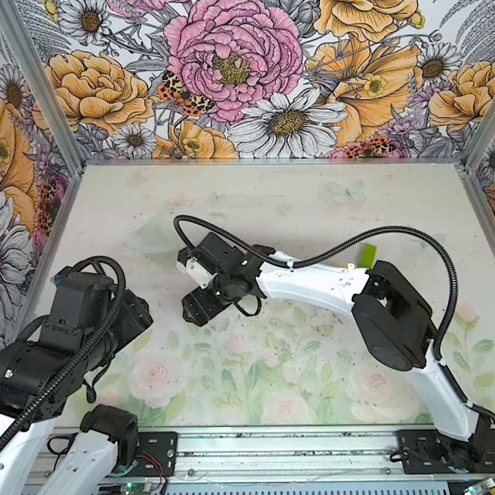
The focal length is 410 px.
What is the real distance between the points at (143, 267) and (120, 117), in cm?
42.9
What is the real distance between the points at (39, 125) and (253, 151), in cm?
58.8
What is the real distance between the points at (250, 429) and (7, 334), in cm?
59.2
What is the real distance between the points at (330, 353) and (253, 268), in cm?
34.2
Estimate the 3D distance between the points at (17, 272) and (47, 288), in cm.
7.8
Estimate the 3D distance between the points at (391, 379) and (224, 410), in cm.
34.4
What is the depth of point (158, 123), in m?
1.173
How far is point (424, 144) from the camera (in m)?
1.240
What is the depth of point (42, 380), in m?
0.423
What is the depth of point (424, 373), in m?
0.569
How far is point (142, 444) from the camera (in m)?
0.758
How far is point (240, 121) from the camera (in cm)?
116.8
